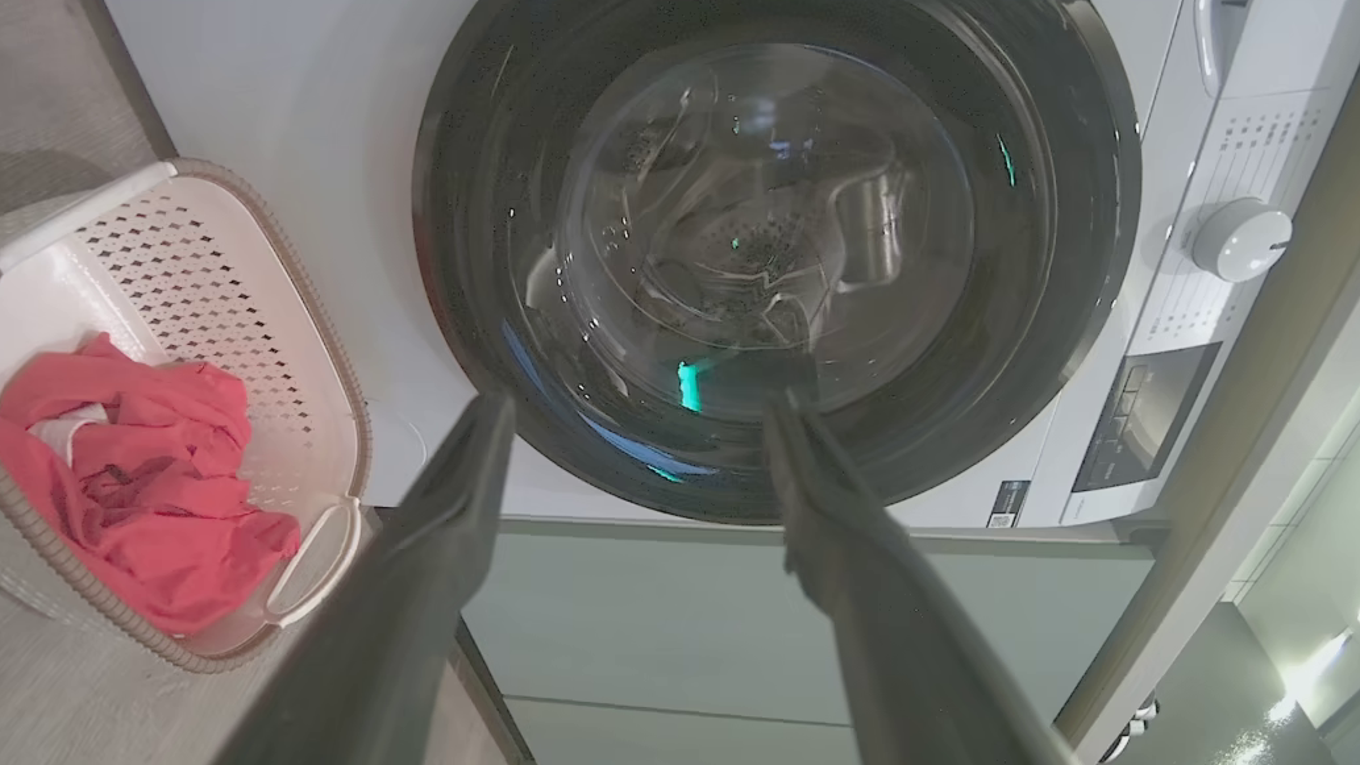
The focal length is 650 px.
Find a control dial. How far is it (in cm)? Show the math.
Position in the image: (1240, 237)
Endpoints: (1220, 278), (1260, 199)
Apparent size = √((1260 − 1220)² + (278 − 199)²) = 89 px
True size ≈ 5.6 cm
Depth = focal length × true size / apparent size = 650 × 5.6 / 89 = 40.9 cm
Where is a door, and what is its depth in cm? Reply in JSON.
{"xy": [499, 140], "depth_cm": 42.2}
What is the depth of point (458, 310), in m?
0.492
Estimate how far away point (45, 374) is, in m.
0.409
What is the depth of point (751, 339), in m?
0.541
